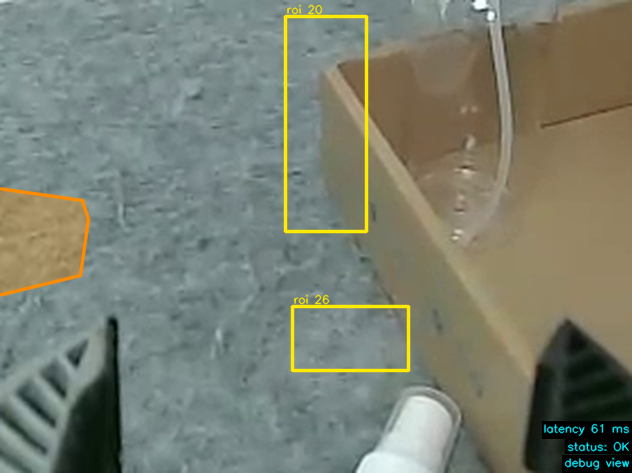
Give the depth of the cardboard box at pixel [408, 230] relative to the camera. Roughly 27.1 centimetres
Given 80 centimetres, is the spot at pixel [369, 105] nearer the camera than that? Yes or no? Yes
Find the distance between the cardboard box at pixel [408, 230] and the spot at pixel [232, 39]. Roughly 16.1 centimetres
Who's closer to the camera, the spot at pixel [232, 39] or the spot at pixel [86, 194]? The spot at pixel [86, 194]
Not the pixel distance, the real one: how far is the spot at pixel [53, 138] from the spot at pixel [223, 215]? Roughly 7.8 centimetres
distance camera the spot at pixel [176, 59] Roughly 39.1 centimetres
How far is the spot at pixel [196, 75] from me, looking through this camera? Roughly 38.1 centimetres
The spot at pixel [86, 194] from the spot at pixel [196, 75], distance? Roughly 7.3 centimetres
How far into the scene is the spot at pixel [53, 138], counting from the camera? Roughly 35.8 centimetres
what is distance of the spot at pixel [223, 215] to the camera Roughly 32.6 centimetres
